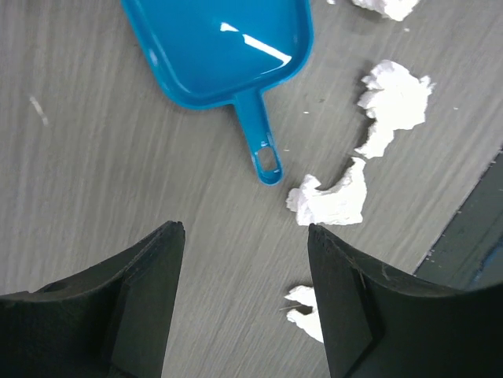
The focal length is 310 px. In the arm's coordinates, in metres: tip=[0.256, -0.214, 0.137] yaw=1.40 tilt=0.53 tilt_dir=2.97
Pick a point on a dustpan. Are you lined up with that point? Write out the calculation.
Dustpan: pixel (220, 47)
Spot straight below the gripper: (246, 163)
Error right in the picture ≈ -0.020 m
Error up in the picture ≈ 0.090 m
Picture right, in the arm's axes = (cos(yaw), sin(yaw)) = (cos(1.40), sin(1.40)) = (0.170, 0.985)
Picture up, in the arm's axes = (-sin(yaw), cos(yaw)) = (-0.985, 0.170)
Move = error right * picture right + error up * picture up = -0.020 * (0.170, 0.985) + 0.090 * (-0.985, 0.170) = (-0.092, -0.004) m
Target = tip + move = (0.256, -0.214) + (-0.092, -0.004) = (0.164, -0.218) m
Length of the move = sqrt((-0.092)^2 + (-0.004)^2) = 0.092 m
Lined up (within 0.02 m)? 0.092 >= 0.02, so no
